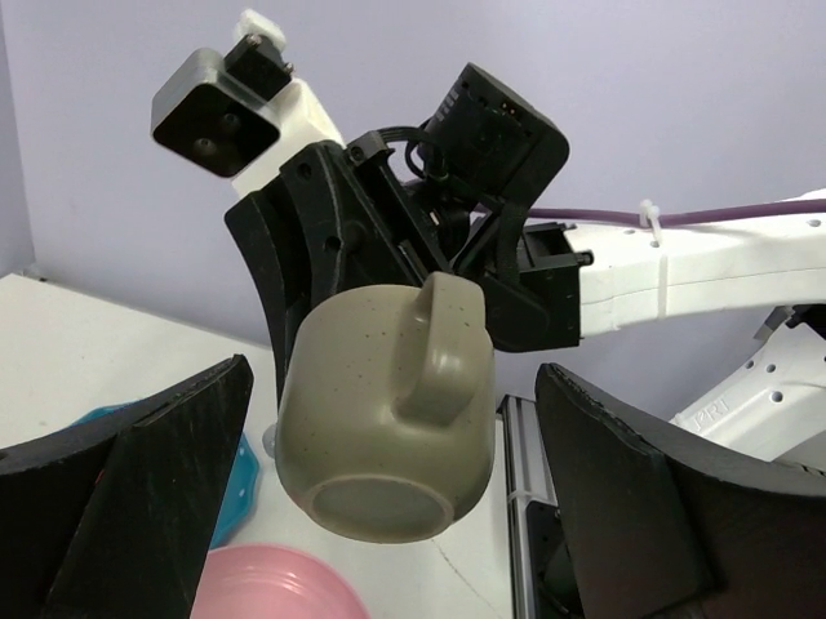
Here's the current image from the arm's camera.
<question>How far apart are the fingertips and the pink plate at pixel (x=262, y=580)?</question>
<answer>36.2 cm away.</answer>
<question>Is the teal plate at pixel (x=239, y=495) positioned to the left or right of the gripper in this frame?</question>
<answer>For the teal plate at pixel (x=239, y=495), it's left.</answer>
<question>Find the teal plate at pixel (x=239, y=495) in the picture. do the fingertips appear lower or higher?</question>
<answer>The fingertips are higher in the picture.</answer>
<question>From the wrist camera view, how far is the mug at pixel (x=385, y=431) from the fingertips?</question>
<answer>My estimate: 3.4 cm.</answer>
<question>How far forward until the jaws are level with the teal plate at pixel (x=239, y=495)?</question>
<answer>Roughly 8.7 cm ahead of the tips.</answer>
